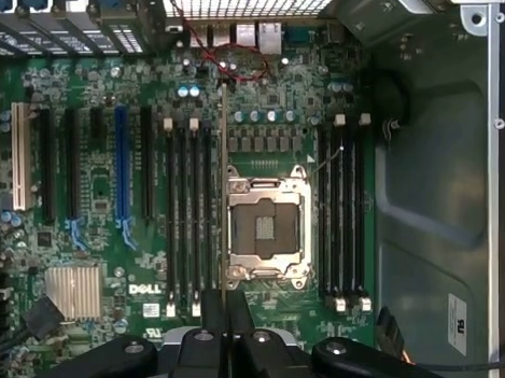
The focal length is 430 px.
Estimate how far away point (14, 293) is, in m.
0.353
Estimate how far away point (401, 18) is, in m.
0.233
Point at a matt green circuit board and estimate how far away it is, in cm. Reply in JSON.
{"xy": [110, 195], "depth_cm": 35.3}
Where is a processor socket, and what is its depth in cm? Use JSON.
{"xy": [270, 233], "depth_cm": 35.1}
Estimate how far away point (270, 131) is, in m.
0.352
